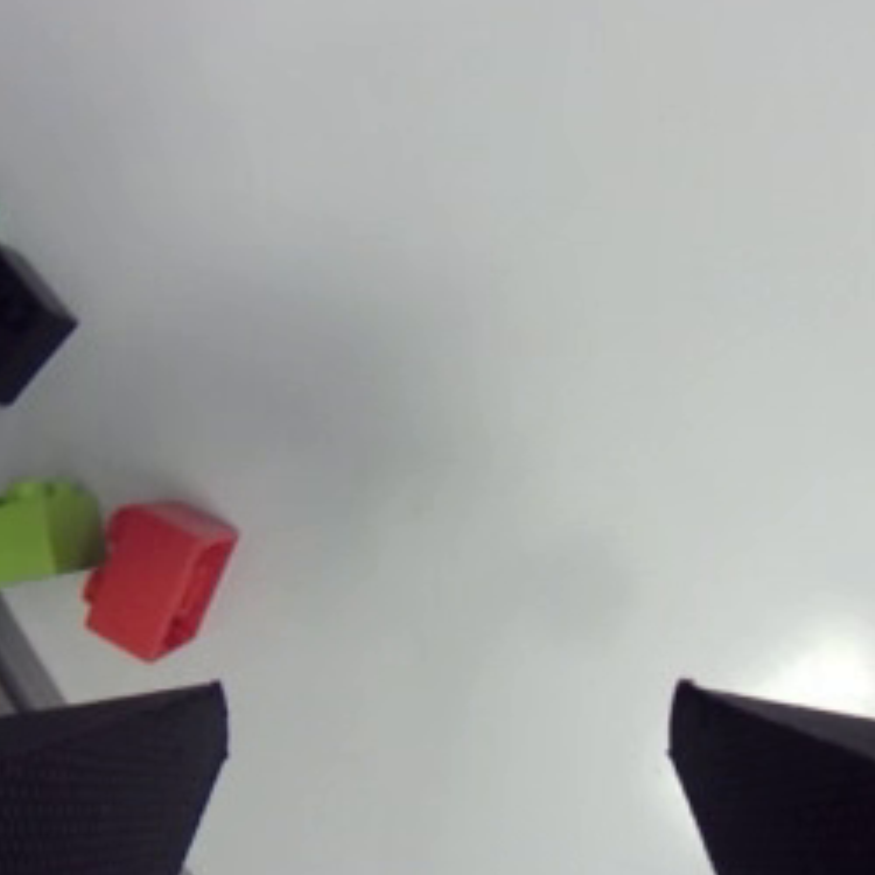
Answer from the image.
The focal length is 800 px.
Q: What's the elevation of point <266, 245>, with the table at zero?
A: about 0.0 cm
